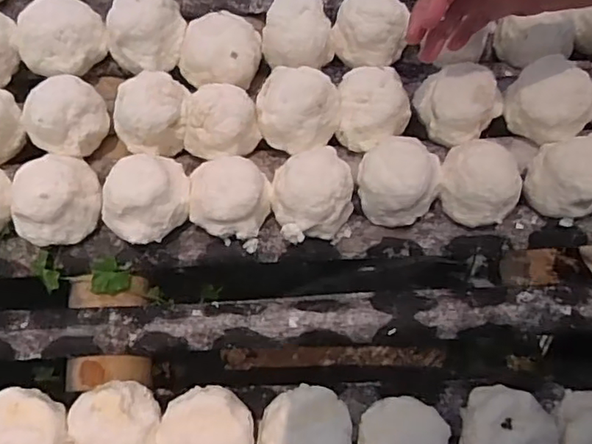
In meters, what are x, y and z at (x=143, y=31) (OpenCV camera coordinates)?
(-0.132, -0.164, 0.500)

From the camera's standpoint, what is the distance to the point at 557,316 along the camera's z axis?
18.92 inches

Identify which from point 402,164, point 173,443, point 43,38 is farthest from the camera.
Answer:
point 43,38

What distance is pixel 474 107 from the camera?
47.9 centimetres

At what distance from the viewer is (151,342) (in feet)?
1.60

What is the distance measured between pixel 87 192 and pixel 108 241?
48 millimetres

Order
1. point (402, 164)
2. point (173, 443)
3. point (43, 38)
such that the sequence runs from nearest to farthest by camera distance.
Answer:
point (173, 443)
point (402, 164)
point (43, 38)

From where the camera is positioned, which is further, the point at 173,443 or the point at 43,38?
the point at 43,38

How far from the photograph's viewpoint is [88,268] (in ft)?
1.67

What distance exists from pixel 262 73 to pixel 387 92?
0.431ft

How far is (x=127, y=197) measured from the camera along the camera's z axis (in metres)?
0.46

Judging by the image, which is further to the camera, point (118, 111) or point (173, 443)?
point (118, 111)

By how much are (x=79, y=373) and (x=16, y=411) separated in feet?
0.24

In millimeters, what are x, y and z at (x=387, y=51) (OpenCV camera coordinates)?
(82, -153, 518)

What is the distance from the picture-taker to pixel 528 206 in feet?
1.64

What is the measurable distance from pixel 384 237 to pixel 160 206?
0.626 feet

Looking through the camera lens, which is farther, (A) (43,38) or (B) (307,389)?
(A) (43,38)

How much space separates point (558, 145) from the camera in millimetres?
488

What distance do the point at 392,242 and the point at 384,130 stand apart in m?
0.10

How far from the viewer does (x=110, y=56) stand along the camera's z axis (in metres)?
0.55

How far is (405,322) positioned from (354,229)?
0.09 meters

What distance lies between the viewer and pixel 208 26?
0.51m

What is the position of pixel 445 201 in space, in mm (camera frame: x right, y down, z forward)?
(127, -17, 494)
